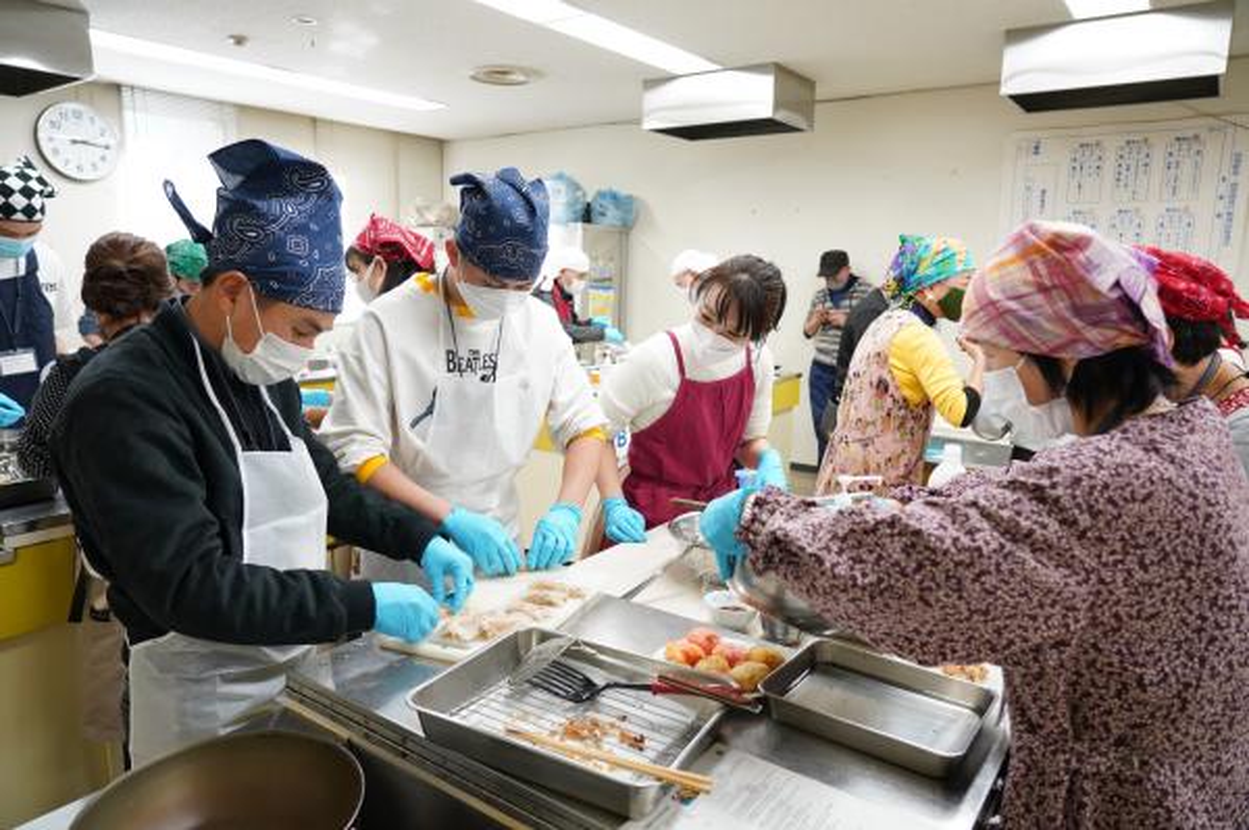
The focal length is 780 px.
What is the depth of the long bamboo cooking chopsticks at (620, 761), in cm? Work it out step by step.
Endpoints: (507, 733), (711, 787)
Physical size ≈ 27.9 cm
Size in pixels = √((711 - 507)² + (787 - 733)²) = 211 px
Depth = focal length × physical size / size in pixels = 780 × 27.9 / 211 = 103.1 cm
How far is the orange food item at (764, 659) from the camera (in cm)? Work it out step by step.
Endpoints: (749, 648), (780, 665)
Physical size ≈ 6.1 cm
Size in pixels = √((780 - 749)² + (665 - 648)²) = 35 px
Depth = focal length × physical size / size in pixels = 780 × 6.1 / 35 = 135.9 cm
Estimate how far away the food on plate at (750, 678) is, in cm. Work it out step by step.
Endpoints: (762, 662), (742, 690)
Physical size ≈ 5.7 cm
Size in pixels = √((762 - 742)² + (690 - 662)²) = 34 px
Depth = focal length × physical size / size in pixels = 780 × 5.7 / 34 = 130.8 cm
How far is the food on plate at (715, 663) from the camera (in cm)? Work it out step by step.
Endpoints: (697, 662), (731, 666)
Physical size ≈ 5.9 cm
Size in pixels = √((731 - 697)² + (666 - 662)²) = 34 px
Depth = focal length × physical size / size in pixels = 780 × 5.9 / 34 = 135.4 cm
